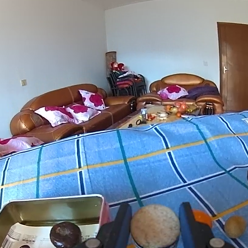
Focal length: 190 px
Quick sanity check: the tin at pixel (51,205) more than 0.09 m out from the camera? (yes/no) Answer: yes
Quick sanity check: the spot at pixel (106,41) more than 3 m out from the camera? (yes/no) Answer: yes
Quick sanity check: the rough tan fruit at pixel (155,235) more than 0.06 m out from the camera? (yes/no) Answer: yes
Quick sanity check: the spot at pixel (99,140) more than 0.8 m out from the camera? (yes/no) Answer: no
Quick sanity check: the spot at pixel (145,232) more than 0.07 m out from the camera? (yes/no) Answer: yes
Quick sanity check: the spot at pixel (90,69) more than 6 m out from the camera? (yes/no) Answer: no
